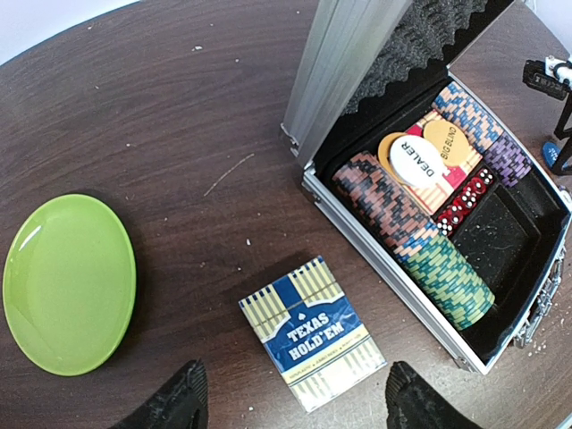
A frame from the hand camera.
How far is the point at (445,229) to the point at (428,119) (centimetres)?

Approx. 10.4 cm.

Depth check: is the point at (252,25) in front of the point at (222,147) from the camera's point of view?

No.

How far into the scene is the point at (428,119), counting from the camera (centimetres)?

Approx. 24.6 cm.

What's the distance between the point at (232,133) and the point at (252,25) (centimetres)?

Approx. 16.9 cm.

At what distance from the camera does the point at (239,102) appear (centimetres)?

Approx. 26.9 cm.

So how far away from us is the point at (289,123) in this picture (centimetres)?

Approx. 18.6 cm.

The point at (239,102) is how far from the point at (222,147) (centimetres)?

Approx. 5.4 cm.

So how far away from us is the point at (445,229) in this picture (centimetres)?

Approx. 21.9 cm.

